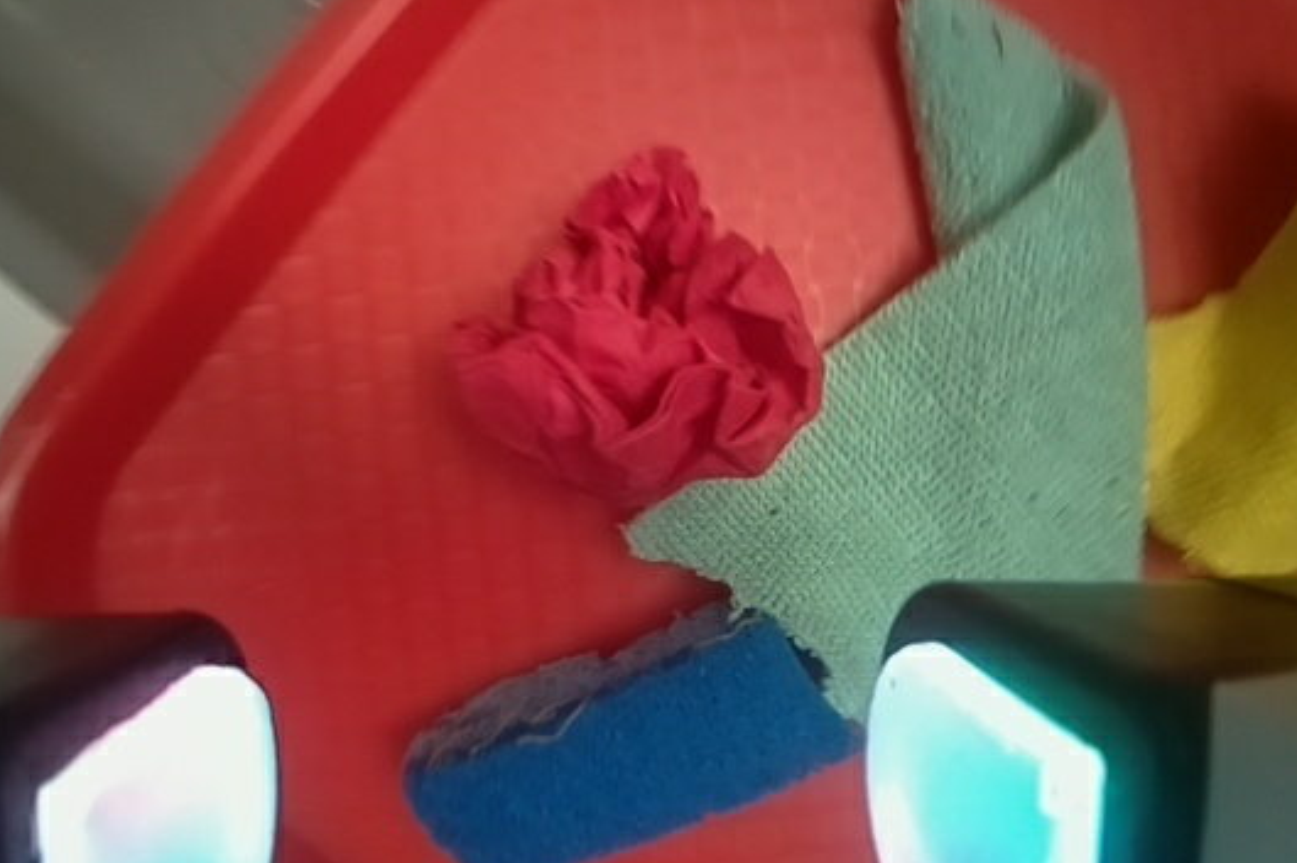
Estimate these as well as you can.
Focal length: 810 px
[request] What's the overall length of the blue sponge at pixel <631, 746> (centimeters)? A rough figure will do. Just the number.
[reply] 8
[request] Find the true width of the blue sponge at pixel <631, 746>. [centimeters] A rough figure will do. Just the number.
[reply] 3
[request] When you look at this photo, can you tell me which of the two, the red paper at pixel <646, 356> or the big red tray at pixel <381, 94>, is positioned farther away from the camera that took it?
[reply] big red tray
